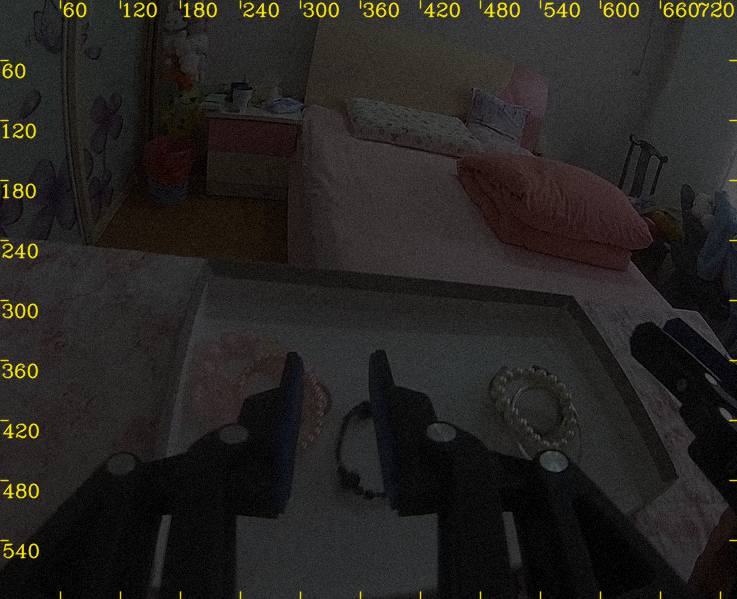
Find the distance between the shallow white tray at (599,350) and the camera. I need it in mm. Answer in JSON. {"value_mm": 285}
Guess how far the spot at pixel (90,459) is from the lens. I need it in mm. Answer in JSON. {"value_mm": 143}
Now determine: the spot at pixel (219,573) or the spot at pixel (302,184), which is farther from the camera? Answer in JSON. {"value": "spot at pixel (302,184)"}
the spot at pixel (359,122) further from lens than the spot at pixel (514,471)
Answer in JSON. {"value": true}
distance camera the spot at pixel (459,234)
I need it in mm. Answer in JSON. {"value_mm": 1115}
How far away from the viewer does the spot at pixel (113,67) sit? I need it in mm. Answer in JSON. {"value_mm": 1071}
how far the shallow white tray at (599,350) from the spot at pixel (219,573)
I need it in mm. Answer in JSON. {"value_mm": 333}
